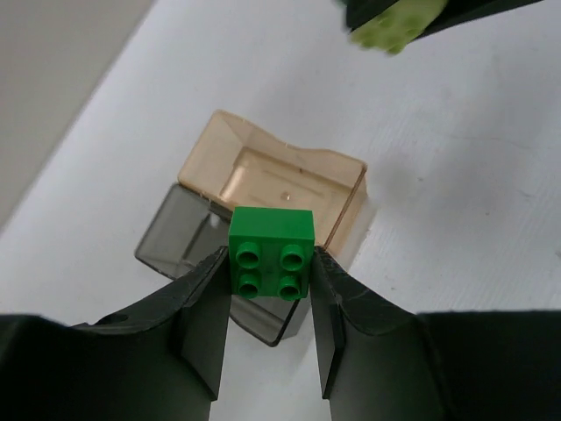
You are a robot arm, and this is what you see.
Prompt: How wide does the green brick at x=272, y=240 measure, in m? Return JSON.
Response: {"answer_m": 0.030}

Prompt: Please report the distance between the lens and the green brick at x=272, y=240. Use m. Return JSON.
Response: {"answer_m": 0.121}

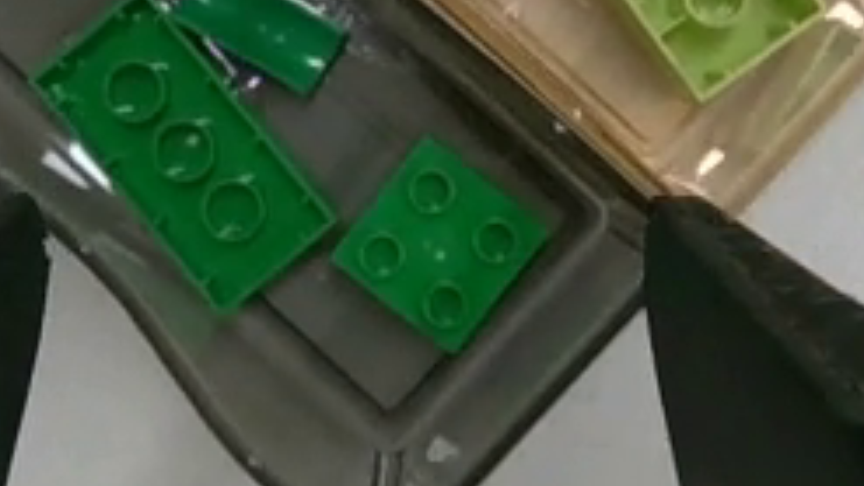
Prompt: How wide does the green lego at x=180, y=145 measure, in m? Return JSON.
Response: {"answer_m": 0.031}

Prompt: Please report the distance between the lens and the green lego at x=180, y=145. Use m. Return JSON.
Response: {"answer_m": 0.287}

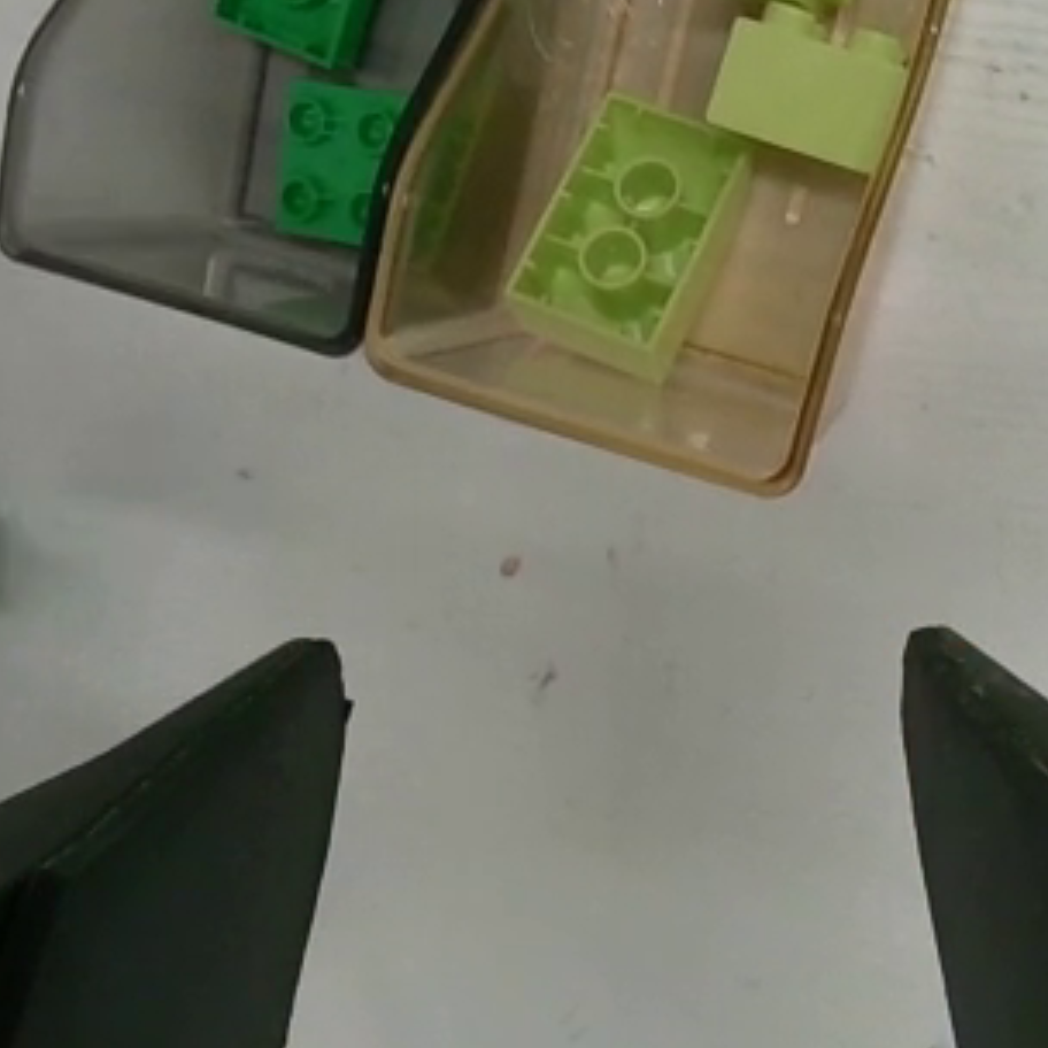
Prompt: How wide does the lime yellow-green lego at x=804, y=94 measure, in m? Return JSON.
Response: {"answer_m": 0.019}

Prompt: Please report the distance between the lens and the lime yellow-green lego at x=804, y=94. Use m. Return JSON.
Response: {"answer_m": 0.238}

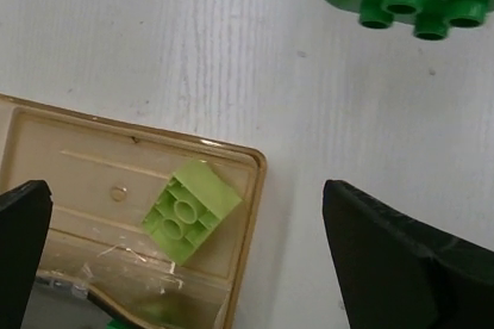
Prompt: Please report the distance between the lens and the green brick at x=193, y=204. Use m. Return JSON.
Response: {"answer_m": 0.219}

